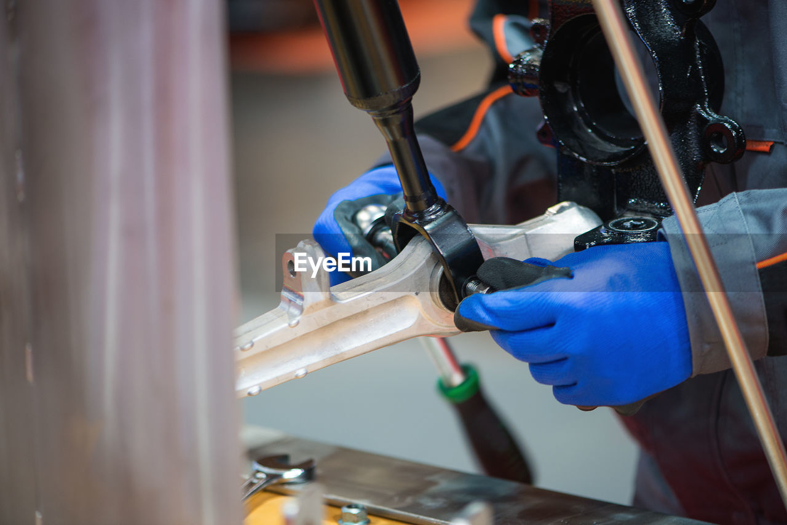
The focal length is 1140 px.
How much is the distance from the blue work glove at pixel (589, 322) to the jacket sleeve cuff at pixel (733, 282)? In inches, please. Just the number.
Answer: 4
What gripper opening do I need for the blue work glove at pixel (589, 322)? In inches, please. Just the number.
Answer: 4
